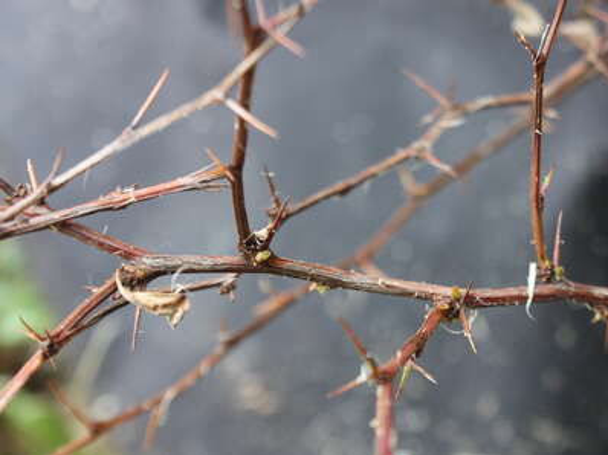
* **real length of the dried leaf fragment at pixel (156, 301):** 15 mm.
